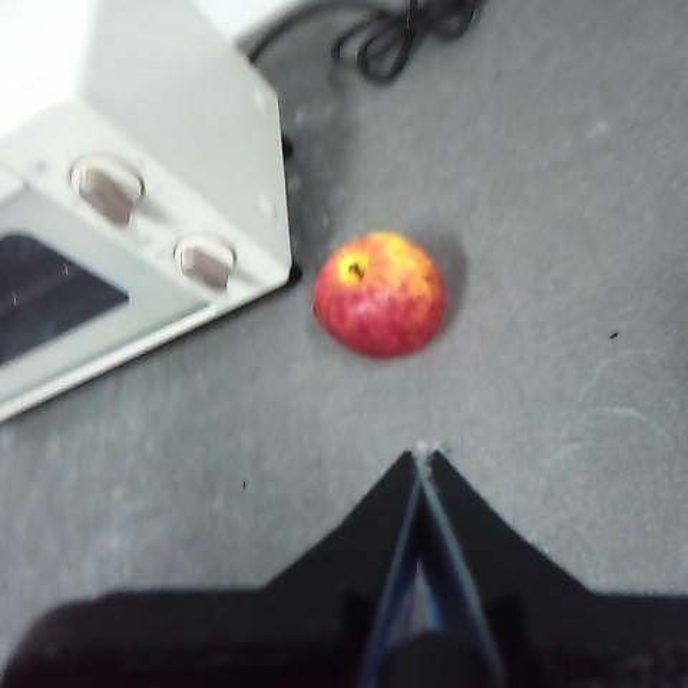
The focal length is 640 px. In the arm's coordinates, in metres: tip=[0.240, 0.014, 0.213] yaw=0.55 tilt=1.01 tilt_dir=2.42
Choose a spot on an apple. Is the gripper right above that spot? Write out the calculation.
Apple: pixel (379, 287)
Going straight down, the gripper lands at: (610, 625)
Error right in the image ~ -0.091 m
Error up in the image ~ 0.172 m
Image right, in the arm's axes = (cos(yaw), sin(yaw)) = (cos(0.55), sin(0.55)) = (0.853, 0.523)
Image up, in the arm's axes = (-sin(yaw), cos(yaw)) = (-0.523, 0.853)
Move = error right * image right + error up * image up = -0.091 * (0.853, 0.523) + 0.172 * (-0.523, 0.853) = (-0.168, 0.099) m
Goal = tip + move = (0.240, 0.014) + (-0.168, 0.099) = (0.072, 0.113) m
Distance to move = sqrt((-0.168)**2 + 0.099**2) = 0.195 m
Lined up (within 0.02 m)? 0.195 >= 0.02, so no
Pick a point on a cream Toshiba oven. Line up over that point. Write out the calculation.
Cream Toshiba oven: pixel (121, 185)
Going straight down, the gripper lands at: (610, 625)
Error right in the image ~ -0.200 m
Error up in the image ~ 0.208 m
Image right, in the arm's axes = (cos(yaw), sin(yaw)) = (cos(0.55), sin(0.55)) = (0.853, 0.523)
Image up, in the arm's axes = (-sin(yaw), cos(yaw)) = (-0.523, 0.853)
Move = error right * image right + error up * image up = -0.200 * (0.853, 0.523) + 0.208 * (-0.523, 0.853) = (-0.279, 0.073) m
Goal = tip + move = (0.240, 0.014) + (-0.279, 0.073) = (-0.039, 0.087) m
Distance to move = sqrt((-0.279)**2 + 0.073**2) = 0.288 m
Lined up to begin with (within 0.02 m)? 0.288 >= 0.02, so no
